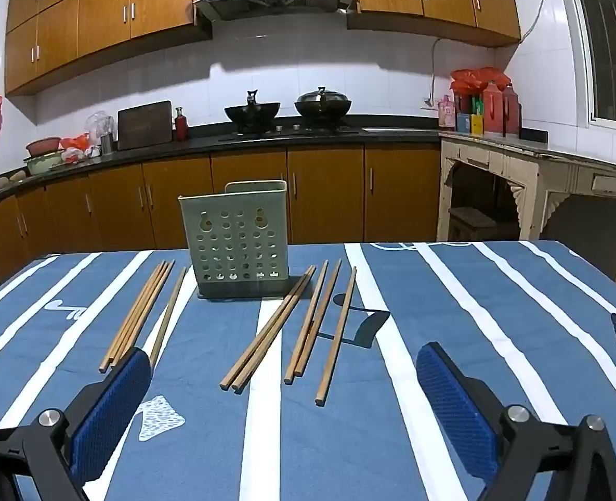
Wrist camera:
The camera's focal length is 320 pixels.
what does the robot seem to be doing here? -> it looks like it's putting chopsticks into the holder, or about to.
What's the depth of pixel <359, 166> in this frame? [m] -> About 1.55 metres.
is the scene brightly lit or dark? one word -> bright
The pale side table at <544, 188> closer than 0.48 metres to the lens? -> No.
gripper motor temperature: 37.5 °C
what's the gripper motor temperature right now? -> the gripper motor is at 37.5 °c.
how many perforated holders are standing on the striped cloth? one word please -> one
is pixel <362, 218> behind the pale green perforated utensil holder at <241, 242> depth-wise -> Yes.
